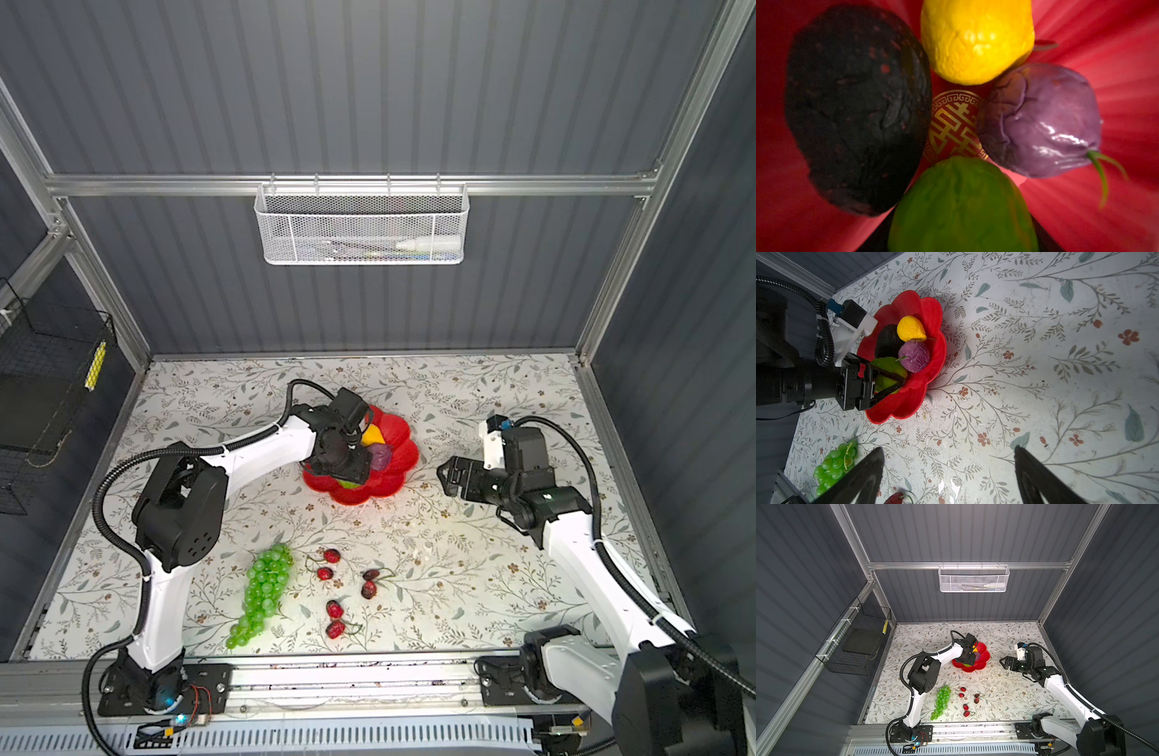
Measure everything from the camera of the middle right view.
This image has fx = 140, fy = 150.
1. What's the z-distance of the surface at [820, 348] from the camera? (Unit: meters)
0.191
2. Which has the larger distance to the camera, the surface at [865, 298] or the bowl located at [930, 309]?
surface at [865, 298]
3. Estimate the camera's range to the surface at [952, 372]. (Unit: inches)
10.3
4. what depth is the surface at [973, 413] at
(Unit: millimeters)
228
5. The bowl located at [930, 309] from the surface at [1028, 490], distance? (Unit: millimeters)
275
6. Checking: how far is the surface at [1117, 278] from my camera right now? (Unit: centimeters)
17.5
